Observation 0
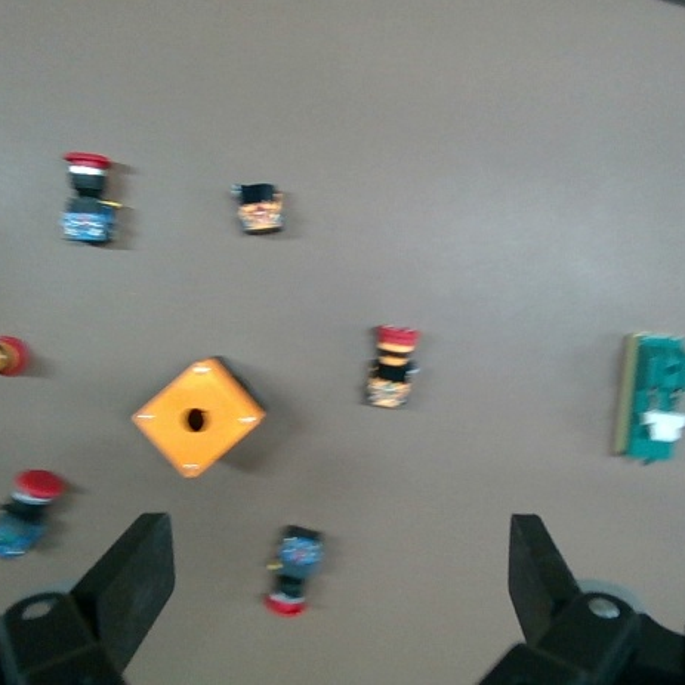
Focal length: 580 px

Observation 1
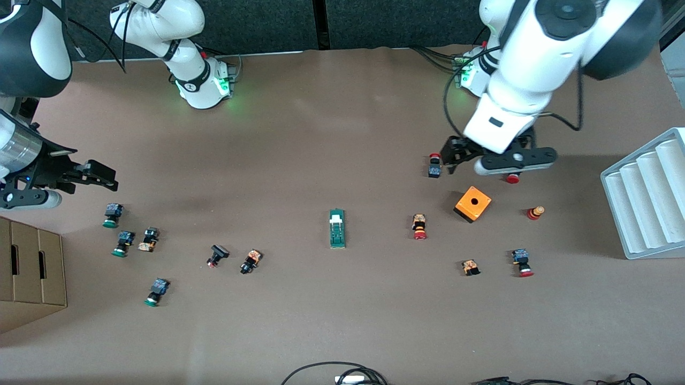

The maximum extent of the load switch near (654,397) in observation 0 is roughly 12.3 centimetres.
